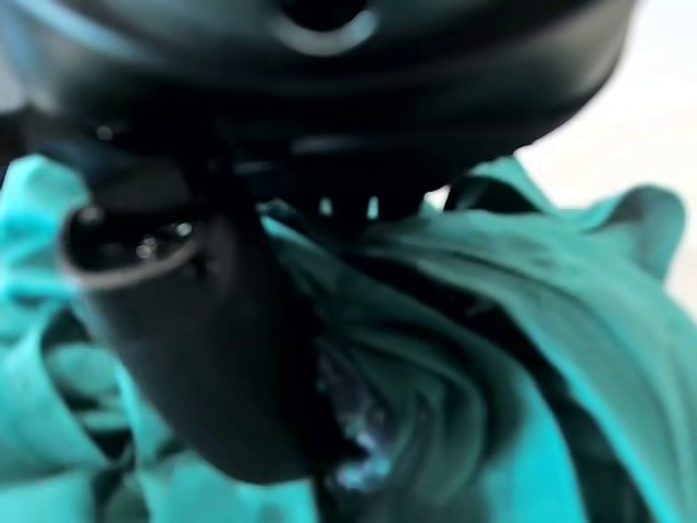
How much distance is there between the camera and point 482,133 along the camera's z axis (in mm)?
57

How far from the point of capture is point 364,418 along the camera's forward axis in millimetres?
71

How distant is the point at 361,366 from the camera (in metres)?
0.074

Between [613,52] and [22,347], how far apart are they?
143 millimetres

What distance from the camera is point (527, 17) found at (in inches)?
2.36

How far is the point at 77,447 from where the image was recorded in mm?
83

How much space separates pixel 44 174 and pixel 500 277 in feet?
0.430

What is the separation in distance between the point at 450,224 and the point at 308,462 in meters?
0.062

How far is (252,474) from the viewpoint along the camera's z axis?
6.7cm

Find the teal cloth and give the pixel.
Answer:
[512,327]

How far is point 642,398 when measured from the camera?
0.232 ft

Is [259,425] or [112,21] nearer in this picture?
[112,21]

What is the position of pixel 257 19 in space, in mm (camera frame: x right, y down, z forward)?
(-13, -37, 49)

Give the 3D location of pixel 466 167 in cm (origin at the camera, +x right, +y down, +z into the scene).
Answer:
(2.3, -2.0, 6.3)

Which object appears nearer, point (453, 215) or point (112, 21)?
point (112, 21)

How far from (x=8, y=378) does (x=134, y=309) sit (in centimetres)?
6.1

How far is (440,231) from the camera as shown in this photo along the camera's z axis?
0.080 m
